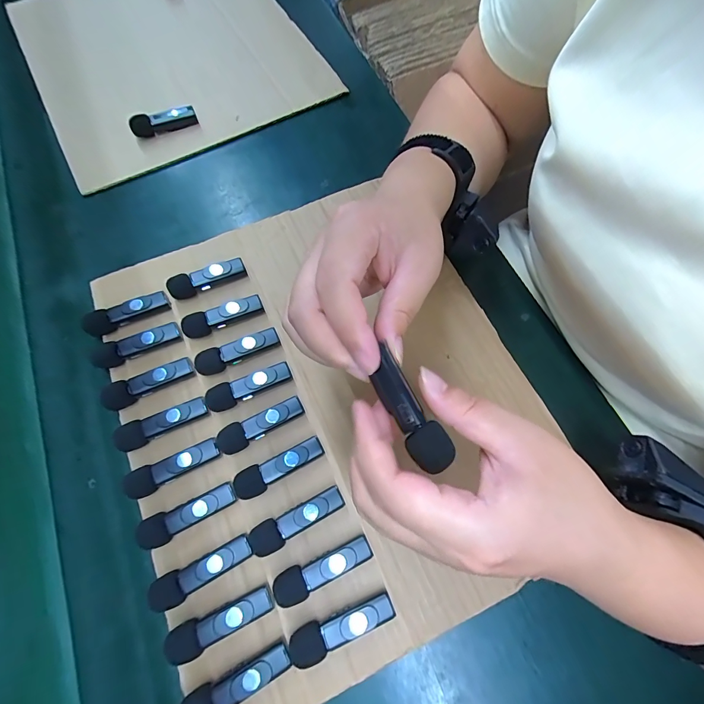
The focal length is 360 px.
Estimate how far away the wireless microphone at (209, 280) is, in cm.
31.0
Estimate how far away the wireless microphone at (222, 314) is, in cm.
29.7
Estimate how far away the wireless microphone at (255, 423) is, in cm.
26.7
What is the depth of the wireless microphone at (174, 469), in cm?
25.4
